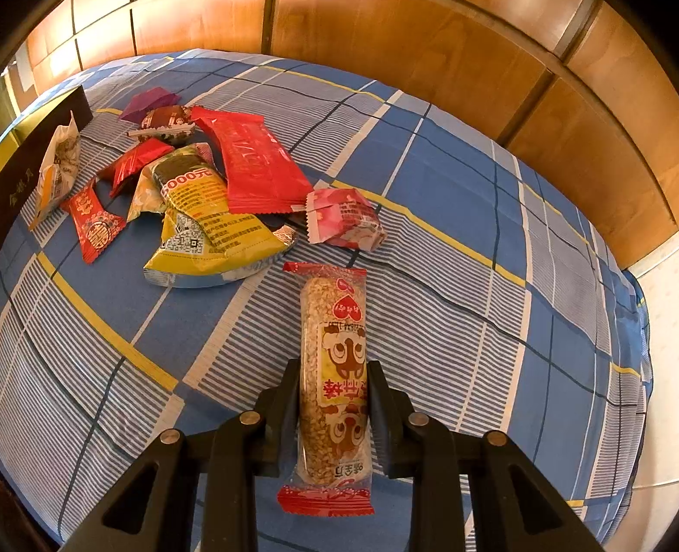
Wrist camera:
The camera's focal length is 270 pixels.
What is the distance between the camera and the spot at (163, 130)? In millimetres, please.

137

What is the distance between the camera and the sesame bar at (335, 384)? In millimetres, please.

91

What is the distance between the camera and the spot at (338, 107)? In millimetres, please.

220

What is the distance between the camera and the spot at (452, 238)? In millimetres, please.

172

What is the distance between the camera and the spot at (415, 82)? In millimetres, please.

280

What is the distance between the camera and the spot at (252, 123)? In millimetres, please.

168

